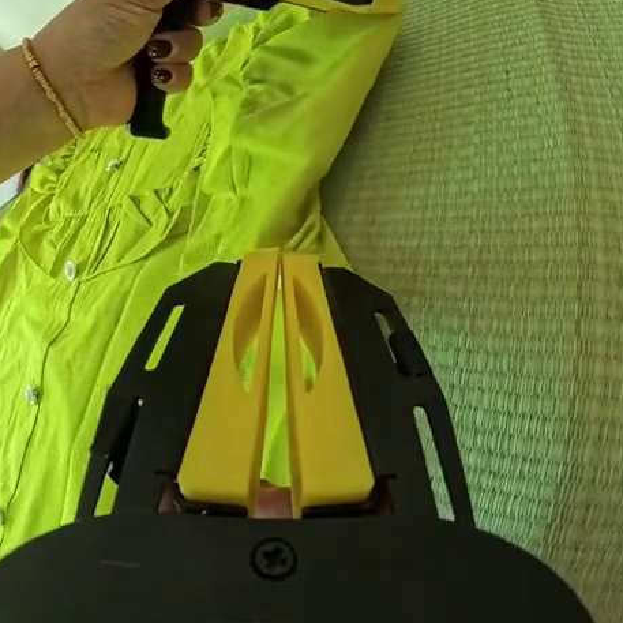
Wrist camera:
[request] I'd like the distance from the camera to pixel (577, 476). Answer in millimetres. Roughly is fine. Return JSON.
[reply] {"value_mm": 116}
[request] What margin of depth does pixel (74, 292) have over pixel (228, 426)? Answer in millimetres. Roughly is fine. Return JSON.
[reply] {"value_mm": 260}
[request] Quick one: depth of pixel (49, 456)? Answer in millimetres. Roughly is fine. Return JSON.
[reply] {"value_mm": 264}
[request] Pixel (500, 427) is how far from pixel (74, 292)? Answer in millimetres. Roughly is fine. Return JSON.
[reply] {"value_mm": 367}
